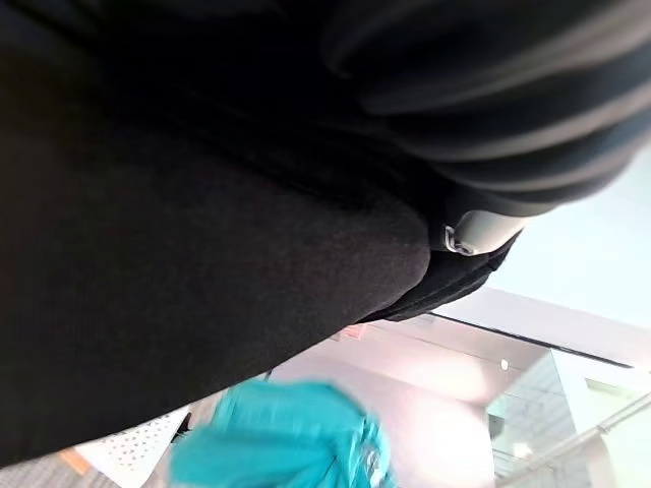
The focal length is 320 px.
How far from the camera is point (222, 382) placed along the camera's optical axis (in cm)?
7.2

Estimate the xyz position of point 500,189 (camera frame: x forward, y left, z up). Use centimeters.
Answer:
(6.9, -3.6, 1.6)

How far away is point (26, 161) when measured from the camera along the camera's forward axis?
0.05 metres

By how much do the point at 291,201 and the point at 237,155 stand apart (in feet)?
0.05

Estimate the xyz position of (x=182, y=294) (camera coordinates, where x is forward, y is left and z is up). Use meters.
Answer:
(0.061, 0.029, -0.006)

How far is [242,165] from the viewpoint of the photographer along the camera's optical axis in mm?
64

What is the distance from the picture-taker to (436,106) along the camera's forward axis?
0.06 m

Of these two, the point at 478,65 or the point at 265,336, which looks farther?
the point at 265,336

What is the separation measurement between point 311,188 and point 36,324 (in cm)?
5.5

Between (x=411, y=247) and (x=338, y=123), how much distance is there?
0.132 ft

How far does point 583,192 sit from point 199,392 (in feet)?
0.30

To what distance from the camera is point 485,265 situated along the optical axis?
0.11m

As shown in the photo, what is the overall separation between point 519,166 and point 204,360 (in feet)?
0.24

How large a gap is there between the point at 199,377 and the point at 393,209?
5.9 centimetres

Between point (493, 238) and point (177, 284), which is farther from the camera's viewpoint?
point (493, 238)

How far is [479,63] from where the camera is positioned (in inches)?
1.88

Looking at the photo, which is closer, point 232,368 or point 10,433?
point 10,433

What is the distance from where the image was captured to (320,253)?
0.07 meters

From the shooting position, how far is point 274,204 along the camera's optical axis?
0.219ft

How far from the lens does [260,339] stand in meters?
0.07

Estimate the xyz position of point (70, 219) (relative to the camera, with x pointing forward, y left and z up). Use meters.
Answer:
(0.052, 0.043, 0.007)
